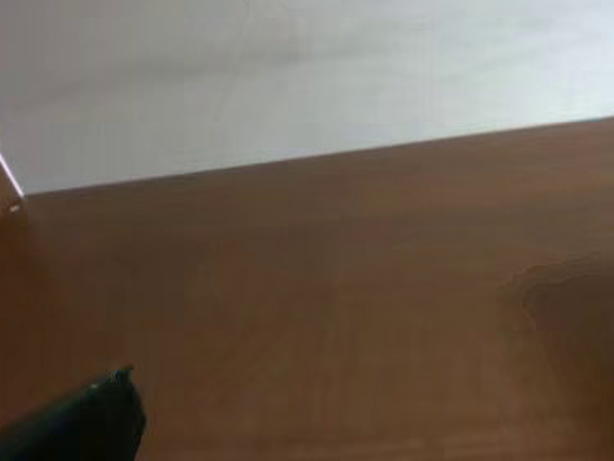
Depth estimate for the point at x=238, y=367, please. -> 38.4 centimetres
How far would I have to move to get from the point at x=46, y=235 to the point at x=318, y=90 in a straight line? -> 34.6 centimetres
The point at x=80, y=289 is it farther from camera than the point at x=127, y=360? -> Yes
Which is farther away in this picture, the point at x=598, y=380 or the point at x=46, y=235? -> The point at x=46, y=235
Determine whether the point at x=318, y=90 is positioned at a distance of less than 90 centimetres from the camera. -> Yes
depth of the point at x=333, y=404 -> 33.3 centimetres
